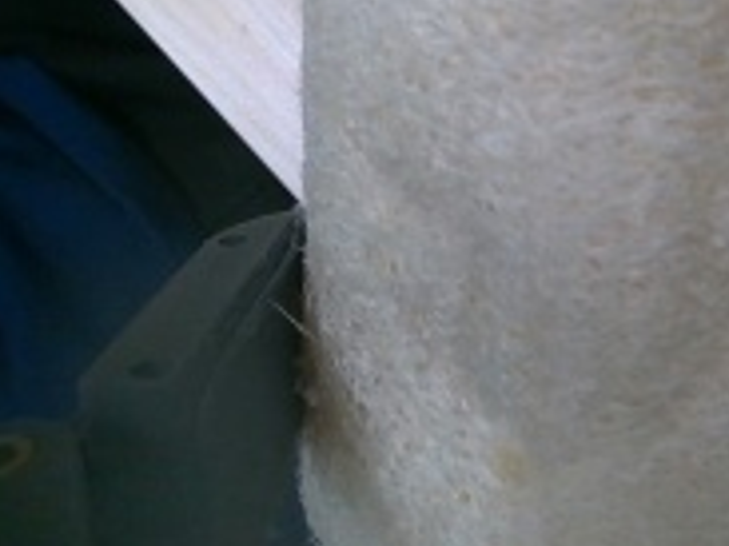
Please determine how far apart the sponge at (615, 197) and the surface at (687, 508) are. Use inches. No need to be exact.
1

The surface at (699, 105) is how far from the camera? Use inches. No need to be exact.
2

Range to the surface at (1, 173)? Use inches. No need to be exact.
14

